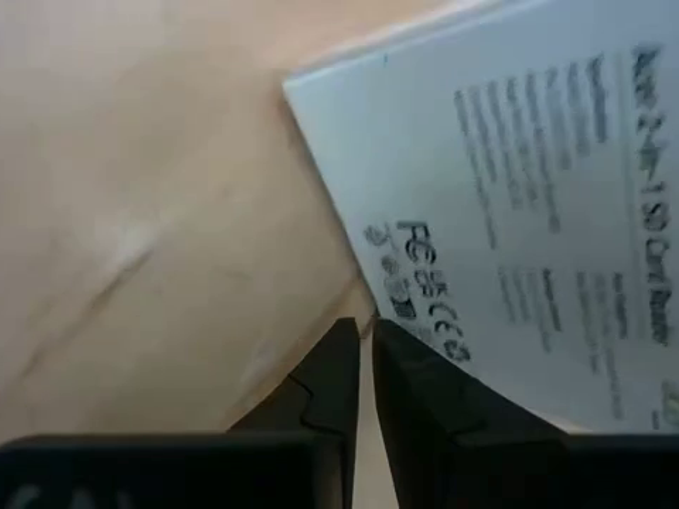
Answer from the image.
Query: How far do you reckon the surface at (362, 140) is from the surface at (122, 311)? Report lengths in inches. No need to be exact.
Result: 2 in
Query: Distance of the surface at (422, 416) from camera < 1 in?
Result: No
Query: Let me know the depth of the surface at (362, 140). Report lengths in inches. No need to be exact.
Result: 3 in
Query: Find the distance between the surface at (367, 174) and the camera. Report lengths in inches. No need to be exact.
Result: 4 in
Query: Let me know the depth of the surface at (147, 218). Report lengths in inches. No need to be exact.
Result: 3 in
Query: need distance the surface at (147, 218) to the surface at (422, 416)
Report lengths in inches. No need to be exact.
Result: 2 in
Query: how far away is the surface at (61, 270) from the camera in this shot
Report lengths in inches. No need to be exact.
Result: 3 in
